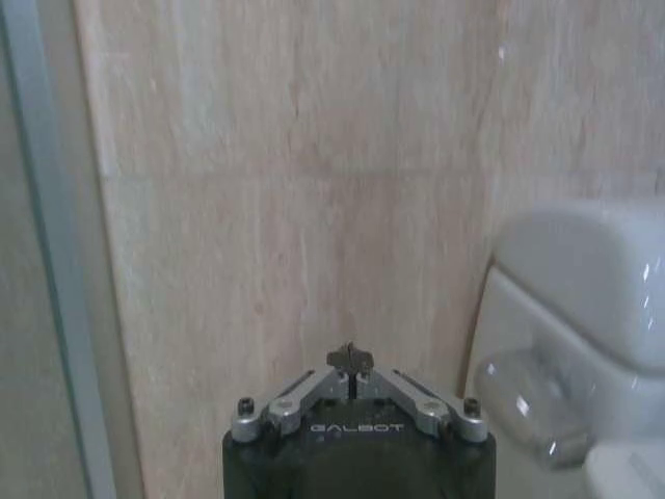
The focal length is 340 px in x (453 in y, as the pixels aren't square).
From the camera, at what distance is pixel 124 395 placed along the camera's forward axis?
345mm

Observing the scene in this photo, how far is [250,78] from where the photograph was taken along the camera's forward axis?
30.4cm

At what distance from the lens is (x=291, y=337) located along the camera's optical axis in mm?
351

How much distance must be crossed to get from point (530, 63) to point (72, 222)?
0.44 metres

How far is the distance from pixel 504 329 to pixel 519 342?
2.3 cm

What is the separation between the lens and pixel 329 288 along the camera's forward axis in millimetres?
347

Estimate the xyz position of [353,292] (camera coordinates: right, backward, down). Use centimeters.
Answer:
(1.7, -35.0, 2.6)

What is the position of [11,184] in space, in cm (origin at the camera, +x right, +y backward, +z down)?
(-25.7, -26.3, -4.5)

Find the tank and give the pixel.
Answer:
[581, 300]

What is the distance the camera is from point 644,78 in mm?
345

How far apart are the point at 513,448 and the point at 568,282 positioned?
0.10 m

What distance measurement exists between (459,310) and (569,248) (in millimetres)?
141

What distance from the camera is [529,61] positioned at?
328 millimetres

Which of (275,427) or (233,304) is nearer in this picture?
(275,427)

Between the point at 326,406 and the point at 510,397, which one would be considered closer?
the point at 326,406

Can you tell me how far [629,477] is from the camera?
14.4 cm

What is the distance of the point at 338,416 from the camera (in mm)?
139

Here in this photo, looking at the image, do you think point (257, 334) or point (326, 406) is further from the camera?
point (257, 334)
